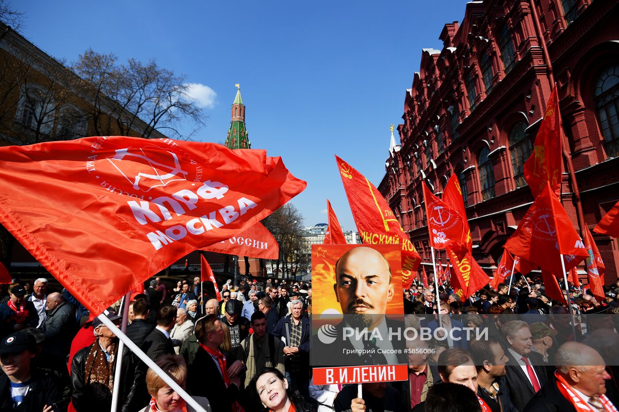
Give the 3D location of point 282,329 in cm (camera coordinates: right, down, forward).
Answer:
(-50, 226, 592)

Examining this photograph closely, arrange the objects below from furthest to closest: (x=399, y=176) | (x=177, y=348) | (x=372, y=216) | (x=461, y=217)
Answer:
(x=399, y=176) → (x=461, y=217) → (x=372, y=216) → (x=177, y=348)

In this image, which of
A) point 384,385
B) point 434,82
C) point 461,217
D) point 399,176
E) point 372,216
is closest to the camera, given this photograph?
point 384,385

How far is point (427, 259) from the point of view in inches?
1227

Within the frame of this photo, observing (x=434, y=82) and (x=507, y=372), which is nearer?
(x=507, y=372)

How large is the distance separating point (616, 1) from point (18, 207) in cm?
1633

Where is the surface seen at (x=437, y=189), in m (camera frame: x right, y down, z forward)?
(11.07, -1.41, 28.02)

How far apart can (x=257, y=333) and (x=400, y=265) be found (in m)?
2.55

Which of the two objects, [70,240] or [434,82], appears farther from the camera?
[434,82]

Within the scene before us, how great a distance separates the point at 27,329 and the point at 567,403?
603cm

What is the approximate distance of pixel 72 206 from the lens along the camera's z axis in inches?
105

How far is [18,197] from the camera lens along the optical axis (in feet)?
8.11

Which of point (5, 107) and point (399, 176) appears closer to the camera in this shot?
point (5, 107)

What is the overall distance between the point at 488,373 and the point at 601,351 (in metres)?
1.14

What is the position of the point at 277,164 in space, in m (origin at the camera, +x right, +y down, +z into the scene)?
(-0.36, -0.46, 3.55)

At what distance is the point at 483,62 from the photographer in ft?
66.8

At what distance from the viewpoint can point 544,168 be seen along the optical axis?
20.4 feet

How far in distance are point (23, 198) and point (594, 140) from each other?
1672 centimetres

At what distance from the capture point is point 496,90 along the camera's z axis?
59.0 ft

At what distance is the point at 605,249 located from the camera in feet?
38.7

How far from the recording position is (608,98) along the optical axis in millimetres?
11828

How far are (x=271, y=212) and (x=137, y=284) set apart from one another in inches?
58.4

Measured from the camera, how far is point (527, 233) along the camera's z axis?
6258mm
